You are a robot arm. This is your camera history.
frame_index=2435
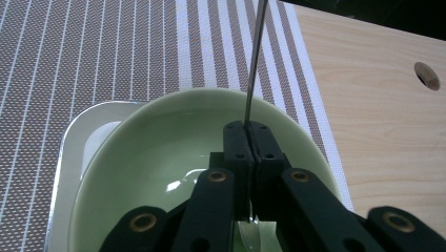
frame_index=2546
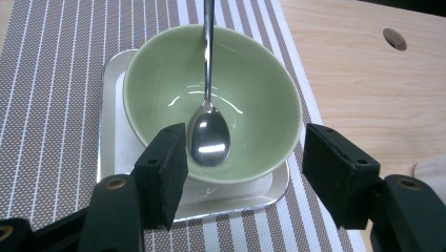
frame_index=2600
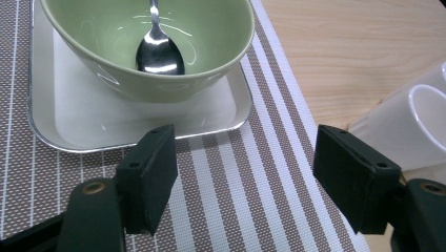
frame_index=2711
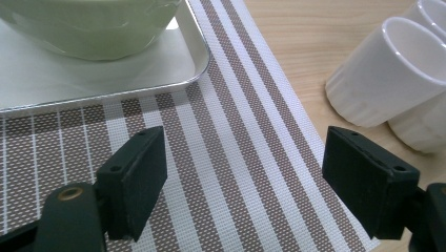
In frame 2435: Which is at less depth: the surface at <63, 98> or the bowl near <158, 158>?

I'd say the bowl near <158, 158>.

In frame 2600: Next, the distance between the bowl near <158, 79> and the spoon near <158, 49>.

My estimate is 6.1cm.

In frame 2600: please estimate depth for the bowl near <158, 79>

Roughly 11.4cm.

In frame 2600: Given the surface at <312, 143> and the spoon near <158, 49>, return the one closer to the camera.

Closer: the spoon near <158, 49>

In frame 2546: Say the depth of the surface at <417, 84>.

Maybe 34.8cm.

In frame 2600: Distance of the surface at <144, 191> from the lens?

It's about 6.8cm away.

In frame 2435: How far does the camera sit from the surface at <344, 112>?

Maybe 24.7cm.

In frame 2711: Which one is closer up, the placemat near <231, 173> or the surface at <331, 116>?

That's the placemat near <231, 173>.

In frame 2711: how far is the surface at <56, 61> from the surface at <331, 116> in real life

They're about 21.5cm apart.

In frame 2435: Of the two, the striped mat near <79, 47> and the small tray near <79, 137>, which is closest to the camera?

The small tray, I think.

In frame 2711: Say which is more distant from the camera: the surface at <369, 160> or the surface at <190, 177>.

The surface at <190, 177>, it's more distant.

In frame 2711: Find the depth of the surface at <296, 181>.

16.1cm, roughly.

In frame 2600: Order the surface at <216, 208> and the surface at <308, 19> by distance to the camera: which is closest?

I'd say the surface at <216, 208>.

